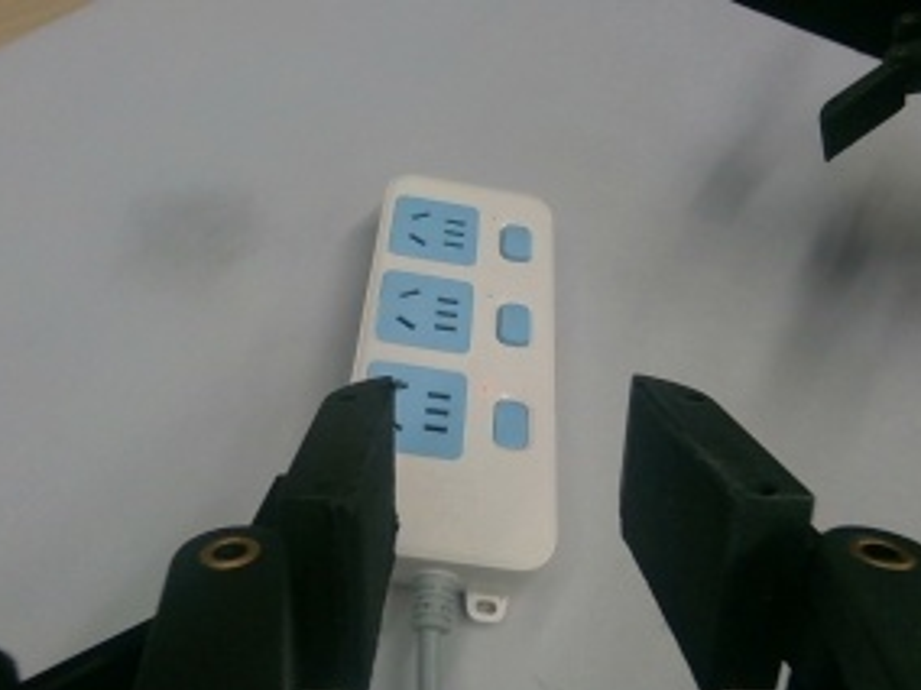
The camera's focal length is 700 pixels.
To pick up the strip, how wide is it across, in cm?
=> 7.0 cm.
